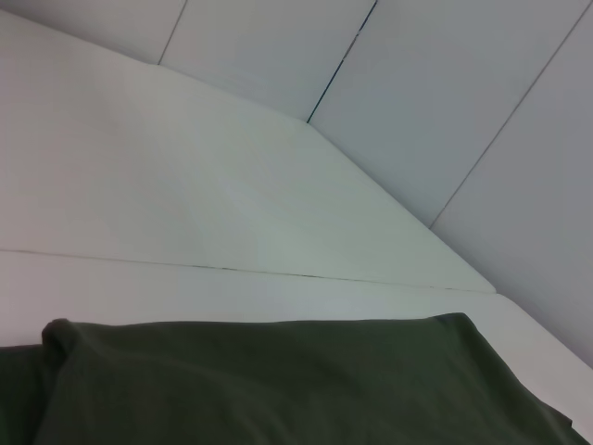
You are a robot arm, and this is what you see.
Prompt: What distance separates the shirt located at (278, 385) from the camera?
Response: The camera is 397 millimetres from the shirt located at (278, 385).

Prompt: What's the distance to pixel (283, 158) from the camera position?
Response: That's 931 millimetres.

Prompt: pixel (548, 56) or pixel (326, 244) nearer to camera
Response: Pixel (326, 244), by the look of it.

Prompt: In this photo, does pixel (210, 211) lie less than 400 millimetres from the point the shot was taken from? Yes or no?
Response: no

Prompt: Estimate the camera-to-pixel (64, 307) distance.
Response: 359 millimetres, roughly.

